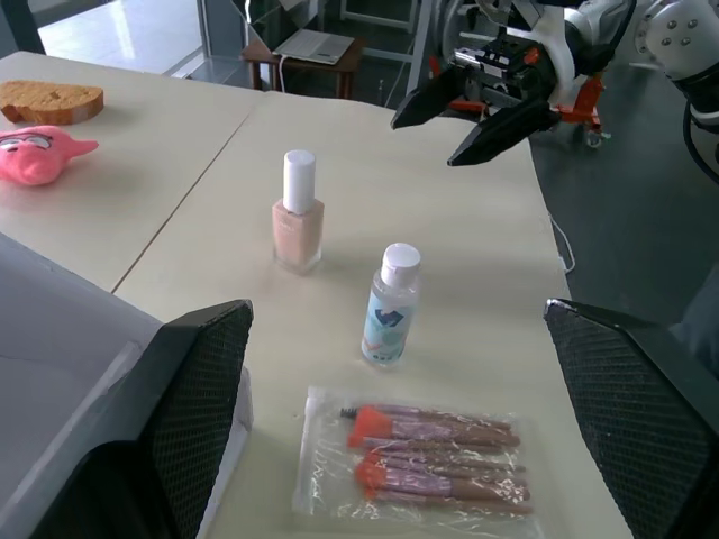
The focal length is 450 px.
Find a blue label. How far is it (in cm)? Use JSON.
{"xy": [387, 327], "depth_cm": 30.2}
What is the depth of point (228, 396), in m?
0.085
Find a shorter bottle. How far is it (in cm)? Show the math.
Location: (391, 304)
Edges: (368, 298), (416, 309)
Span in the image = sqrt((416 - 368)**2 + (309 - 298)**2) = 49 px
Physical span ~ 3.3 cm
Depth = focal length * physical span / span in the image = 450 * 3.3 / 49 = 30.3 cm
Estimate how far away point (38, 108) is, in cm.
51.5
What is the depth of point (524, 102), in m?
0.309
